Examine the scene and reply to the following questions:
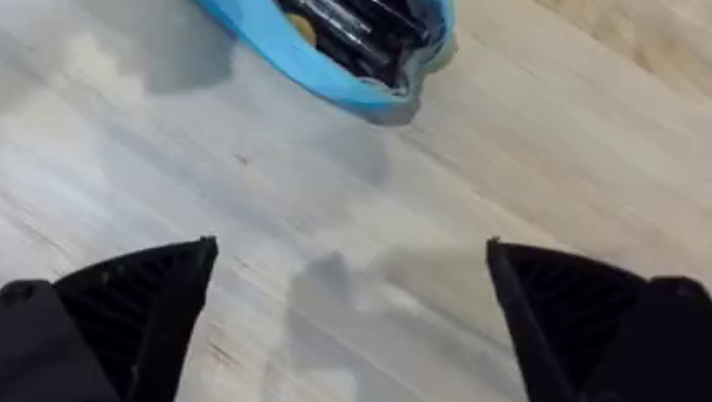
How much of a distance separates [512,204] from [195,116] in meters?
0.239

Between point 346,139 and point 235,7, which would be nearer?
point 235,7

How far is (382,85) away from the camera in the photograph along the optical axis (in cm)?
39.5

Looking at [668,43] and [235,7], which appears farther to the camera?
[668,43]

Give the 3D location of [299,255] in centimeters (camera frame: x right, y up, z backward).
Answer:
(-4.1, -3.9, -43.8)

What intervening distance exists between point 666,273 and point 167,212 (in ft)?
1.180

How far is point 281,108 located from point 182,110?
7.4cm

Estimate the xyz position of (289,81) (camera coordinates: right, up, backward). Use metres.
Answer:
(-0.049, 0.087, -0.443)

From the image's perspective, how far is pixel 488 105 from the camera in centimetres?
43.8

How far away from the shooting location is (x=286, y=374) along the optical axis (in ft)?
1.427

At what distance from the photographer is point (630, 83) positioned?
43.6 centimetres

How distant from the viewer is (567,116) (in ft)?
1.431

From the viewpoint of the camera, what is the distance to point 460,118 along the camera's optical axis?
0.438 m

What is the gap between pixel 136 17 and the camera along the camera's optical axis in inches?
17.62

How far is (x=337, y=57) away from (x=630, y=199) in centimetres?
23.0

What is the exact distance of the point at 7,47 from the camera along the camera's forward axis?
0.450m

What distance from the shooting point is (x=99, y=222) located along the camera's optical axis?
1.453 ft

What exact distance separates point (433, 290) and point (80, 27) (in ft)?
1.071

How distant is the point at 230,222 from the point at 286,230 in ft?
0.137

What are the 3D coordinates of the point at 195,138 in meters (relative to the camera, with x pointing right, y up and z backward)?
(-0.118, 0.046, -0.443)
